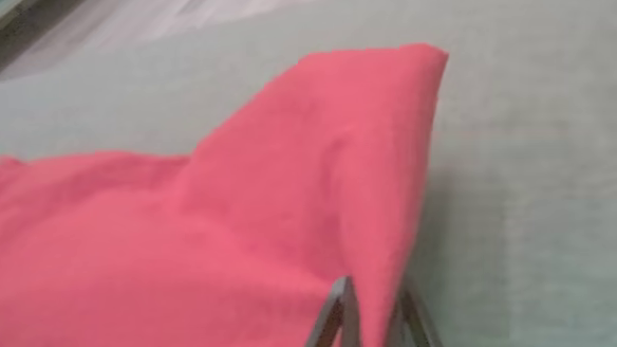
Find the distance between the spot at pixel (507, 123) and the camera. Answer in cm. Somewhere near 16.4 cm.
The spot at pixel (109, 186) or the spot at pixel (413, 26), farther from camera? Farther: the spot at pixel (413, 26)
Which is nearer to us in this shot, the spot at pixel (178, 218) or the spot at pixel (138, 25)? The spot at pixel (178, 218) is in front.
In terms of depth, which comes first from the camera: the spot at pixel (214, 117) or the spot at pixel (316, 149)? The spot at pixel (316, 149) is in front.
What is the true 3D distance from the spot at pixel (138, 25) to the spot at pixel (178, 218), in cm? About 183.6 cm apart.
